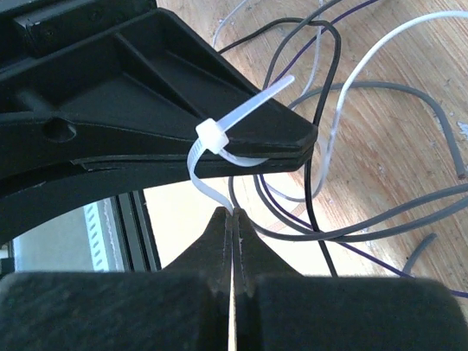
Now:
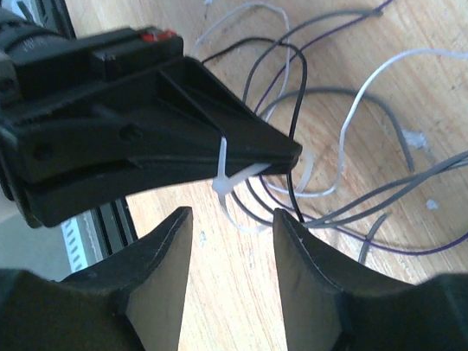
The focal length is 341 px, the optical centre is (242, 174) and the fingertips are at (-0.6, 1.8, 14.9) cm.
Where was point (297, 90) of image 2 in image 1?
[326, 73]
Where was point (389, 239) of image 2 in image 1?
[439, 264]
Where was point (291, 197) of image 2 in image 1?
[307, 202]
